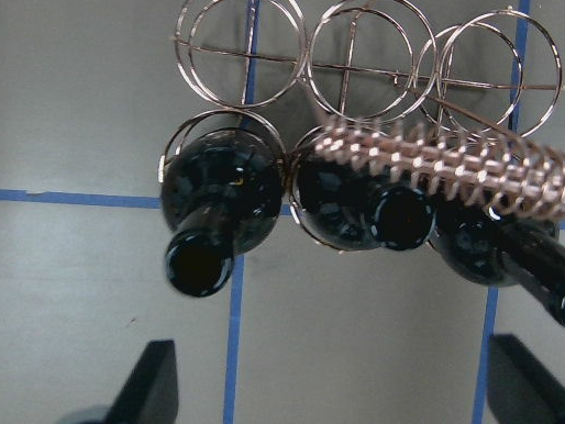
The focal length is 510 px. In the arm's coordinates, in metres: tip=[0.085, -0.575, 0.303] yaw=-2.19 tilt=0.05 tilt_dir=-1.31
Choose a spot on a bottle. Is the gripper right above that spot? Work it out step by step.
Bottle: at (223, 182)
Going straight down, the gripper lands at: (294, 207)
Error right in the image ≈ -0.044 m
Error up in the image ≈ 0.041 m
Image right, in the arm's axes = (cos(yaw), sin(yaw)) = (cos(-2.19), sin(-2.19)) = (-0.580, -0.814)
Image up, in the arm's axes = (-sin(yaw), cos(yaw)) = (0.814, -0.580)
Move = error right × image right + error up × image up = -0.044 × (-0.580, -0.814) + 0.041 × (0.814, -0.580) = (0.059, 0.012) m
New position = tip + move = (0.085, -0.575) + (0.059, 0.012) = (0.144, -0.563) m
Length of the move = √(0.059² + 0.012²) = 0.060 m
Lined up (within 0.02 m)? 0.060 ≥ 0.02, so no
